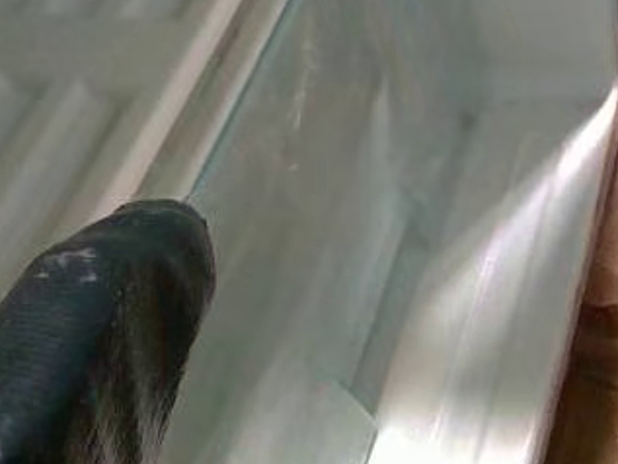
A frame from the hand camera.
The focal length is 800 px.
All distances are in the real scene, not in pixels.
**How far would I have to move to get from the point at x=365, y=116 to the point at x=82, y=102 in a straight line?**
Roughly 167 millimetres in a straight line.

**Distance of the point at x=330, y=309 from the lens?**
It's 370 millimetres away.

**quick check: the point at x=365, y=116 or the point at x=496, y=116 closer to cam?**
The point at x=365, y=116 is in front.

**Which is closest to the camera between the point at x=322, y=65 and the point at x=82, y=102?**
The nearer one is the point at x=82, y=102.

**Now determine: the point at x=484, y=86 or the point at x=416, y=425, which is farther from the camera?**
The point at x=484, y=86.

